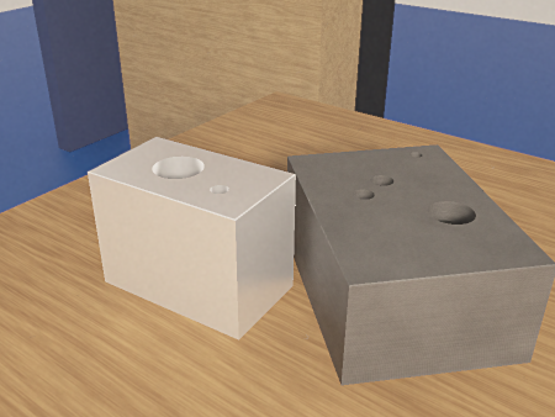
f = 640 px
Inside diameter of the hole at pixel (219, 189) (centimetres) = 1.0
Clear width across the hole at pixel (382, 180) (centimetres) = 1.3
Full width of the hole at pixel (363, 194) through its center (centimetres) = 1.1
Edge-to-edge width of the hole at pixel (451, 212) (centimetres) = 2.4
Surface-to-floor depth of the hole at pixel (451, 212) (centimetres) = 1.1
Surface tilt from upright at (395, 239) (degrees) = 90
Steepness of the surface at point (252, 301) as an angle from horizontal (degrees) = 90
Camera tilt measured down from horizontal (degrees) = 29
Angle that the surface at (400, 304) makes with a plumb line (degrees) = 0
